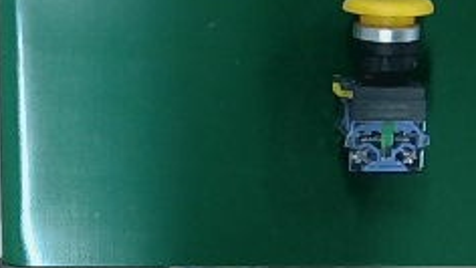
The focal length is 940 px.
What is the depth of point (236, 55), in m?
0.429
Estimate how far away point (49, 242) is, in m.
0.439
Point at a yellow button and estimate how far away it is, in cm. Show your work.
Position in the image: (384, 9)
Edges: (343, 10), (434, 10)
Span in the image = 434 - 343 = 91 px
Actual span: about 4.1 cm
Distance from the camera = focal length * actual span / span in the image = 940 * 4.1 / 91 = 42.4 cm
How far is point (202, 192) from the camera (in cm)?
43.7
